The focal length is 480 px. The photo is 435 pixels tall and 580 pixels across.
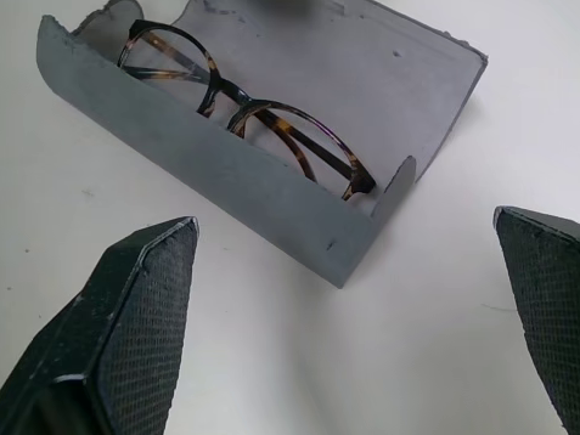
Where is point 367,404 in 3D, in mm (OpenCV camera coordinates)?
(25, 59, 152)

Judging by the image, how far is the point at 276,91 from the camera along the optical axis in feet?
0.735

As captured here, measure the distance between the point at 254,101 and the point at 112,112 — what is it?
0.210 ft

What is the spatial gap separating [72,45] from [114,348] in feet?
0.499

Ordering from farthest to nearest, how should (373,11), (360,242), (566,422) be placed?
(373,11) → (360,242) → (566,422)

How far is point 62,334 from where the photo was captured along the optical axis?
0.062m

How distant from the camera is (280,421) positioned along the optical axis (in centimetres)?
14.8

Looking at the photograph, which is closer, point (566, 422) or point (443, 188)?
point (566, 422)

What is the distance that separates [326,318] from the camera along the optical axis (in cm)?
16.6

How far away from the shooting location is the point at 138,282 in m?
0.070

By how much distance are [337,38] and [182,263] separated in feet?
0.602

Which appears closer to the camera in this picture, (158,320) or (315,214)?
(158,320)

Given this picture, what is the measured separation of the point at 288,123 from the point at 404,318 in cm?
9.9

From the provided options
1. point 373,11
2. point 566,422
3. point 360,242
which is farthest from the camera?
point 373,11

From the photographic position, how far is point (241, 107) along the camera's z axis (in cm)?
21.7

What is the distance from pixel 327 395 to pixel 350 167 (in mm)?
94

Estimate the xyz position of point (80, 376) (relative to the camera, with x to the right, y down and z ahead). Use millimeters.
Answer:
(-24, 19, 57)

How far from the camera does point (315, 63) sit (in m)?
0.233

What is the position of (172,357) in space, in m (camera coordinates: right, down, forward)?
(-0.020, 0.024, 0.083)

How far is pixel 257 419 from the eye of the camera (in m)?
0.147

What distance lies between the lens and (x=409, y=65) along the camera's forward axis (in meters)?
0.234

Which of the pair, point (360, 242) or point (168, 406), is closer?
point (168, 406)

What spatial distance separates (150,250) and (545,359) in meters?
0.069
